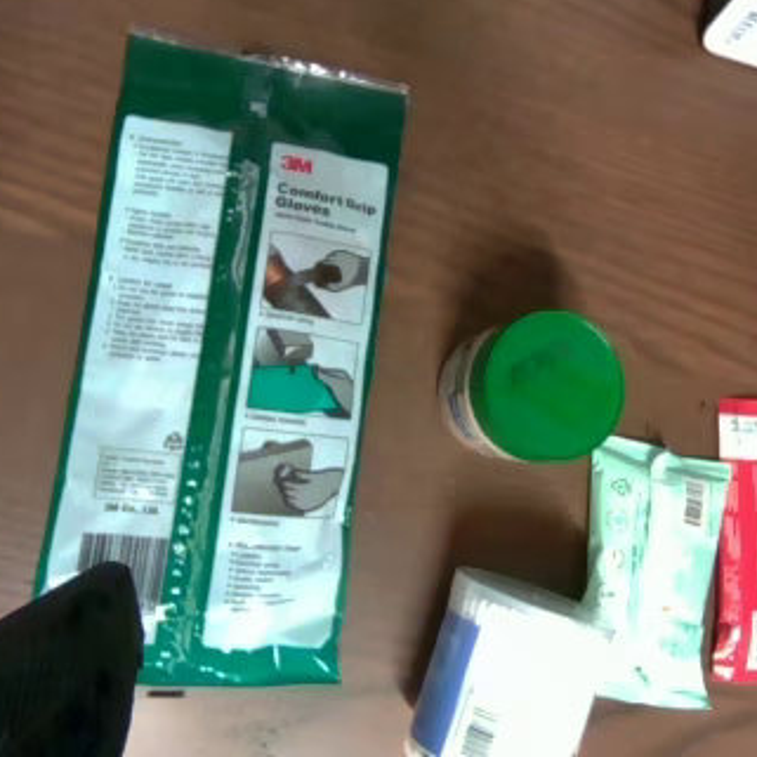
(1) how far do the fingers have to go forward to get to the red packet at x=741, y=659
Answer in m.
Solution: 0.228
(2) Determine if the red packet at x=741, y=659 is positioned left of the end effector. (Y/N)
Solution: N
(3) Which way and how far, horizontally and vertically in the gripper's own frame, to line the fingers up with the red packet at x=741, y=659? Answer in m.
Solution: right 0.155; down 0.274
